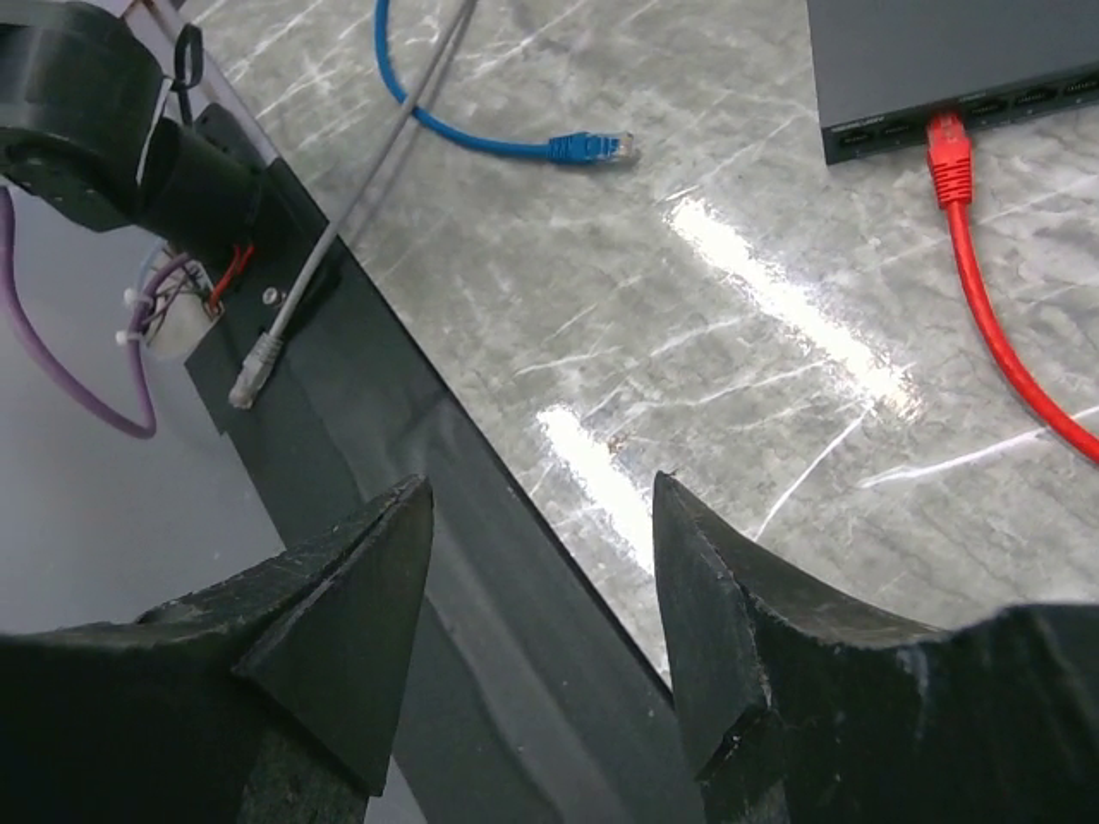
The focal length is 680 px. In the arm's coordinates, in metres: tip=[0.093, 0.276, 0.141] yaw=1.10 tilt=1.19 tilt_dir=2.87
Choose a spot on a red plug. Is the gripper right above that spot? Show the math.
Red plug: at (948, 141)
Spot straight below the gripper: (701, 537)
Gap right in the picture ≈ 0.102 m
Gap up in the picture ≈ 0.135 m
Picture right, in the arm's axes = (cos(yaw), sin(yaw)) = (cos(1.10), sin(1.10)) = (0.454, 0.891)
Picture up, in the arm's axes = (-sin(yaw), cos(yaw)) = (-0.891, 0.454)
Move = gap right * picture right + gap up * picture up = 0.102 * (0.454, 0.891) + 0.135 * (-0.891, 0.454) = (-0.074, 0.152) m
Target = tip + move = (0.093, 0.276) + (-0.074, 0.152) = (0.019, 0.428) m
Distance to move = sqrt((-0.074)^2 + 0.152^2) = 0.169 m
Lined up (within 0.02 m)? 0.169 >= 0.02, so no
